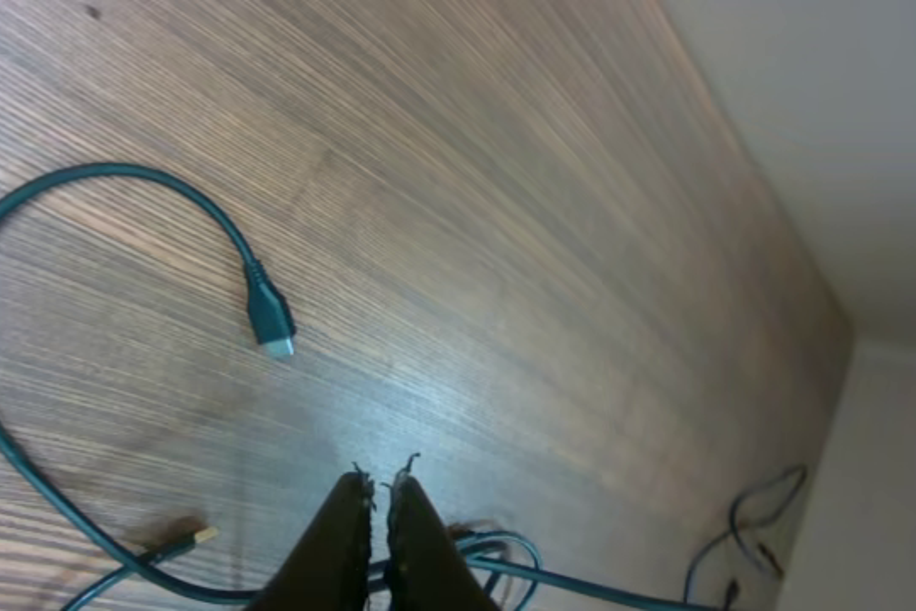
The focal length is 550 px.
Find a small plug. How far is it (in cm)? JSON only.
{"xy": [267, 304], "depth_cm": 28.8}
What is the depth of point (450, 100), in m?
0.347
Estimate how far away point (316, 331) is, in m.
0.313
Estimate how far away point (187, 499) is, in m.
0.282
